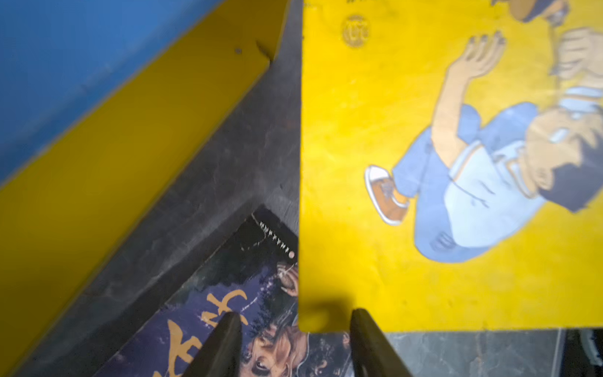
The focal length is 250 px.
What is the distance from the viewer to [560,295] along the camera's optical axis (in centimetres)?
10.0

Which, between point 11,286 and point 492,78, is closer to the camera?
point 492,78

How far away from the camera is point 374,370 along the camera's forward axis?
69 mm

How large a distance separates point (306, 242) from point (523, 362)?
0.344m

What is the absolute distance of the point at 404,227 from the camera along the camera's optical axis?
0.098 metres

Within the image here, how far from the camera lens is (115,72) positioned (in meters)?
0.114

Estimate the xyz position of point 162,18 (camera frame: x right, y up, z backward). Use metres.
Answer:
(-0.073, 0.084, -0.127)

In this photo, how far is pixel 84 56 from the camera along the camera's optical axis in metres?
0.104

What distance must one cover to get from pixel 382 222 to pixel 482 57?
6.6cm

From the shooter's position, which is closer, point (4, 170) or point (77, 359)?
point (4, 170)

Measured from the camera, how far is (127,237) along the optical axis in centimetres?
21.0

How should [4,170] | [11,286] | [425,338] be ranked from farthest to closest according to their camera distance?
[425,338]
[11,286]
[4,170]

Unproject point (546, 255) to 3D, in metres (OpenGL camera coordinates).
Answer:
(0.093, -0.024, -0.099)

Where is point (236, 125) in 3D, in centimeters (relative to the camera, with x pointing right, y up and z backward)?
(-7.4, 6.7, -27.7)

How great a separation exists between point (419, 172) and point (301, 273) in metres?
0.058

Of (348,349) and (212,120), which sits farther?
(212,120)

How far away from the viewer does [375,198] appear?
3.81 inches

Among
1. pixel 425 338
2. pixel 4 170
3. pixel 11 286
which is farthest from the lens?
pixel 425 338

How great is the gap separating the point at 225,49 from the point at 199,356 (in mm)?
305

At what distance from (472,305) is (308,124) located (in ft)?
0.301

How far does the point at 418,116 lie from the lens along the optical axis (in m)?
0.094

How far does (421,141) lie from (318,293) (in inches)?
2.63

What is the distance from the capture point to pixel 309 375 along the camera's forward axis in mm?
196
